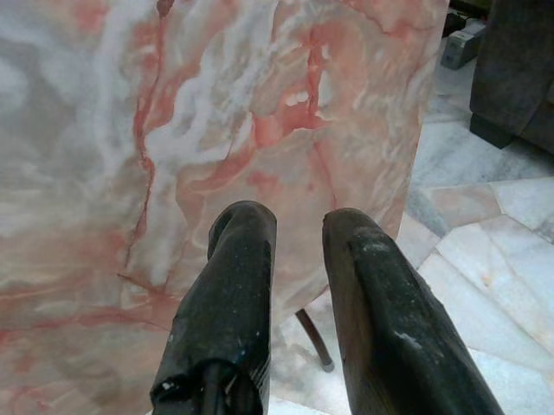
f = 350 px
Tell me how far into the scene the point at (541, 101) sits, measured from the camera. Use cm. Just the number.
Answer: 89.8
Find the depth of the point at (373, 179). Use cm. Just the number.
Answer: 47.3
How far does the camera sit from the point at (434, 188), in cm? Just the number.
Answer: 102.7
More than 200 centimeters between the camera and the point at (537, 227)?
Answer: No.
